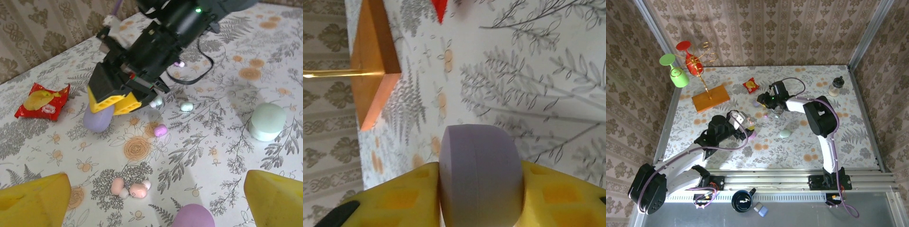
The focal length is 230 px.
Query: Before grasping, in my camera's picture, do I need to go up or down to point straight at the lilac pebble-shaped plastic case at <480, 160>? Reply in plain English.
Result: Pointing the TCP at the lilac pebble-shaped plastic case at <480, 160> means moving it in the image up.
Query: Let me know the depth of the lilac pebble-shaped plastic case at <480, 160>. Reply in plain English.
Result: The lilac pebble-shaped plastic case at <480, 160> appears at a camera distance of 7.7 cm.
